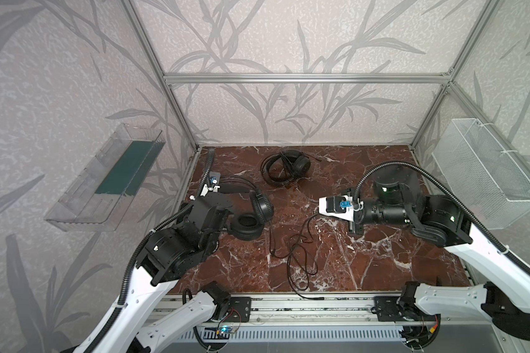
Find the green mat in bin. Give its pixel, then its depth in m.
(125, 177), 0.631 m
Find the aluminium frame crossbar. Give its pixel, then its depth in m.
(421, 79), 0.958 m
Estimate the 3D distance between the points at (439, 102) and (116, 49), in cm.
126.5
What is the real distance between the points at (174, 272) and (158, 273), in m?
0.024
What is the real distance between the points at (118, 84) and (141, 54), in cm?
18.1
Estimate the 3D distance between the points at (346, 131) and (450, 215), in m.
0.875
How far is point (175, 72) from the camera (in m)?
0.955
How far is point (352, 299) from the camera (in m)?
0.781
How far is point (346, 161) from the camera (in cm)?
117.1
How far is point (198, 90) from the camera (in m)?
1.026
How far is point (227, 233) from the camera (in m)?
0.687
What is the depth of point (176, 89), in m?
1.013
